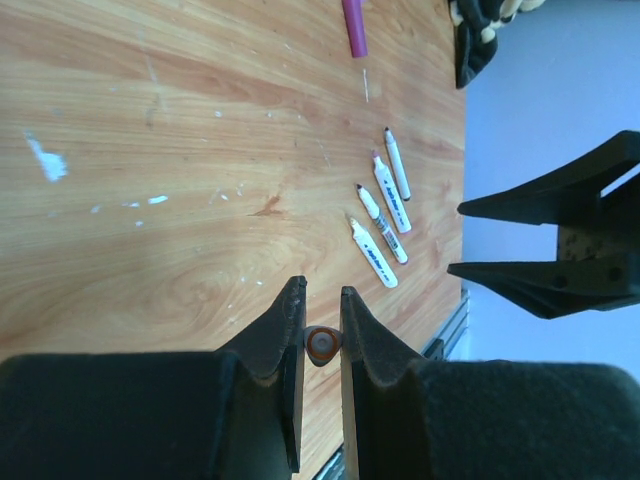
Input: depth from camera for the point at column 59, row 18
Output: 128 millimetres
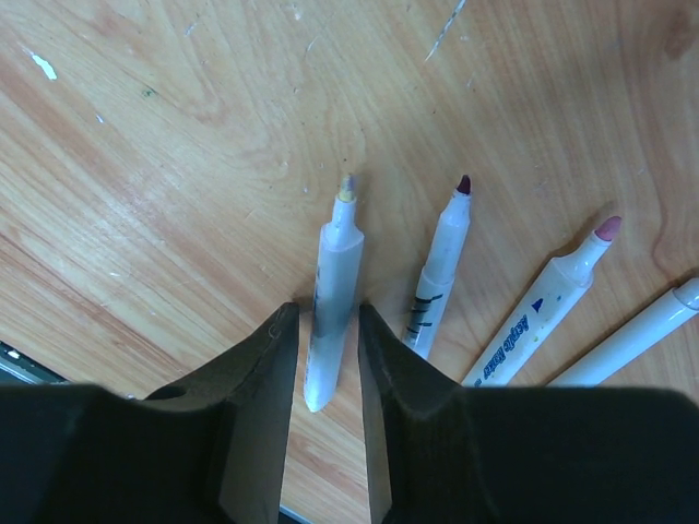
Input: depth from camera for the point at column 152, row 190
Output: 124 millimetres
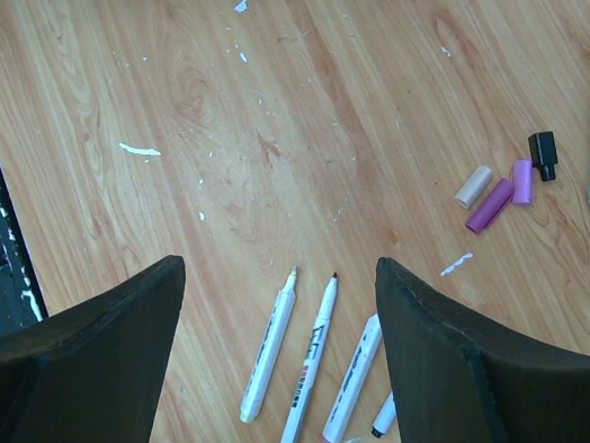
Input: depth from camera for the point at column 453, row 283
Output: 308 millimetres
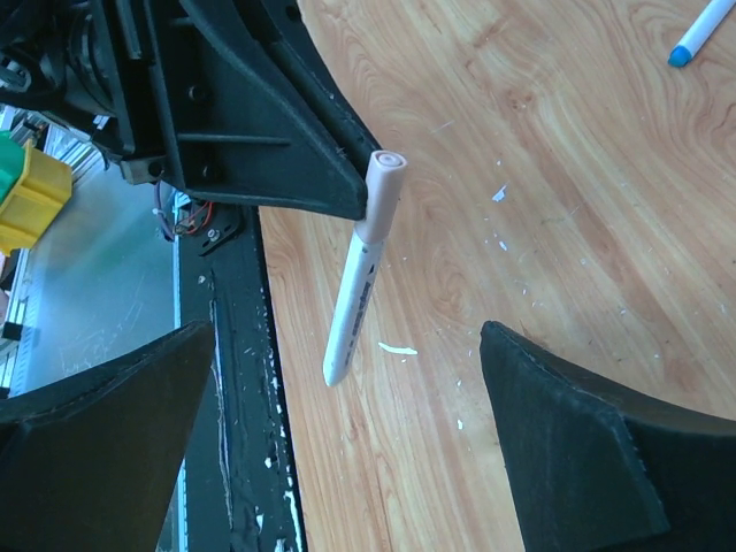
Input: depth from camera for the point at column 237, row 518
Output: 354 millimetres
